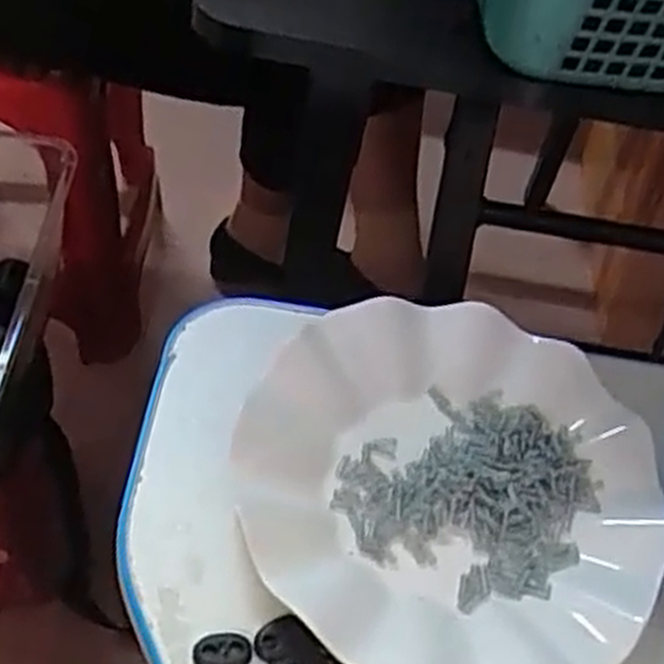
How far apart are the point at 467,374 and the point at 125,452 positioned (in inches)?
34.04

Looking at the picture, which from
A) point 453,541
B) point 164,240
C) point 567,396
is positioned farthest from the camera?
point 164,240

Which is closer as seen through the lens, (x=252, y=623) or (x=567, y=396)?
(x=252, y=623)

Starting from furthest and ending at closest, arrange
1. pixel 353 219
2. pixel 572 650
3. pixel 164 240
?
pixel 164 240, pixel 353 219, pixel 572 650

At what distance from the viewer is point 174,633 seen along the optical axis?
366mm

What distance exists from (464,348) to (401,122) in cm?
53.8

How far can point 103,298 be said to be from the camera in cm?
122.0

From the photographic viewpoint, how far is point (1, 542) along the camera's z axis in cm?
89.2

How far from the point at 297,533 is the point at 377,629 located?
0.05 meters

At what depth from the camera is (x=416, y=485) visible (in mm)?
416

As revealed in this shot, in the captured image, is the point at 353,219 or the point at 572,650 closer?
the point at 572,650

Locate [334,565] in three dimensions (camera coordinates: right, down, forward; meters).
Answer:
(0.001, 0.095, 0.389)

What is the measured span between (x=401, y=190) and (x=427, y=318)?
23.25 inches

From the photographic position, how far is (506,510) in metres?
0.41

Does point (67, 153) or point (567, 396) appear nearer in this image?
point (567, 396)

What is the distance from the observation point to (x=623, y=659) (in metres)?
0.36

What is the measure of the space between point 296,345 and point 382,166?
0.59 metres

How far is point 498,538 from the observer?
40.6cm

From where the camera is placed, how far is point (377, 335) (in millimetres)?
452

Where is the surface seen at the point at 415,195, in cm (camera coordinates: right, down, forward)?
(9.1, -14.9, 104.3)

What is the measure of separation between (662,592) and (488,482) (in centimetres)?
8.3

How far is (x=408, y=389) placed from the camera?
1.473 feet

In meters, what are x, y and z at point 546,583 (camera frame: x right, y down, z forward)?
(0.089, 0.105, 0.395)
